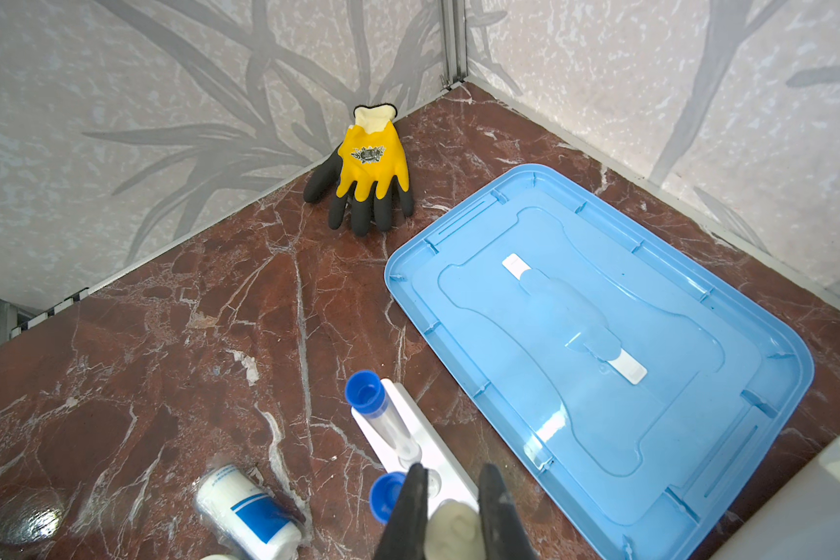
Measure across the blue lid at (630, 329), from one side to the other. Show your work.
Real span ≈ 25.0 cm
Edges: (503, 438), (703, 268)
Span in the image = sqrt((703 - 503)^2 + (438 - 268)^2) = 262 px
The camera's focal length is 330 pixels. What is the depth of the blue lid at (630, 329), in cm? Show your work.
Depth = focal length * real span / span in the image = 330 * 25.0 / 262 = 31.5 cm
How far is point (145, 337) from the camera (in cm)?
36.6
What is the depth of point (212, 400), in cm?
32.3
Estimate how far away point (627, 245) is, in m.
0.36
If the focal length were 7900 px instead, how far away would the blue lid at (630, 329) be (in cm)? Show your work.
Depth = focal length * real span / span in the image = 7900 * 25.0 / 262 = 753.8 cm
